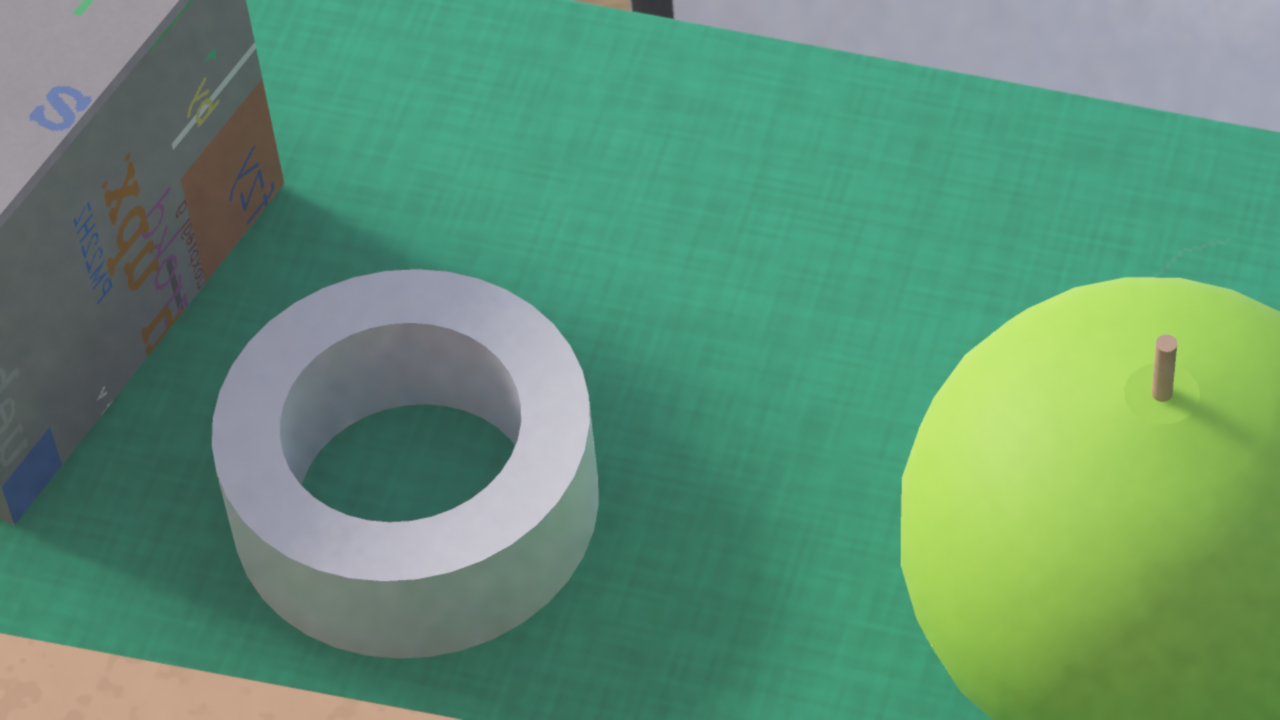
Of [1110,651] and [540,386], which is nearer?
[1110,651]

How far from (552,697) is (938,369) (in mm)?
73

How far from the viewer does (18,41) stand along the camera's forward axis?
0.507 meters

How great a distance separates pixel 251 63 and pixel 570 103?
53 mm

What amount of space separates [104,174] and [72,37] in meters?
0.018

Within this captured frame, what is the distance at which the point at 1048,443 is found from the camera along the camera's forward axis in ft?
1.501

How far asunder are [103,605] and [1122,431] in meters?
0.145

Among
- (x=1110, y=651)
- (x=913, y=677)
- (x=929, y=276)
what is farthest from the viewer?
(x=929, y=276)

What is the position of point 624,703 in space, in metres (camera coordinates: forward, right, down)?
(0.504, -0.002, 0.045)

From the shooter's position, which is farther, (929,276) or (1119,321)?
(929,276)

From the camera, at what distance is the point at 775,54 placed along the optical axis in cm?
56.7

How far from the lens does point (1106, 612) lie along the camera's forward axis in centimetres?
45.3

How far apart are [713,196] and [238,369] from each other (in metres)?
0.078

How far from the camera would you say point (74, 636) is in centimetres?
51.4

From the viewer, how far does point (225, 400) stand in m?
0.512

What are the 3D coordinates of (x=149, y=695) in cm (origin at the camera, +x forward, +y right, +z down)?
(30.9, -3.9, 2.7)

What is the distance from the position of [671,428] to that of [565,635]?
36 mm

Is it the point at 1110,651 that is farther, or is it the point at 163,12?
the point at 163,12

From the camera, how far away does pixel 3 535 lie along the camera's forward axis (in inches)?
20.65

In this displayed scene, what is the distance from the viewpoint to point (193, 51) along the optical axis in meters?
0.517

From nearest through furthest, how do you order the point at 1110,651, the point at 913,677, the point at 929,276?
the point at 1110,651, the point at 913,677, the point at 929,276

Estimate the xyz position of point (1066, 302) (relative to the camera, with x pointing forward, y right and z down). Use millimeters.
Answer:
(475, 52, -7)

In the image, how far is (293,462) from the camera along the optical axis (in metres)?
0.520
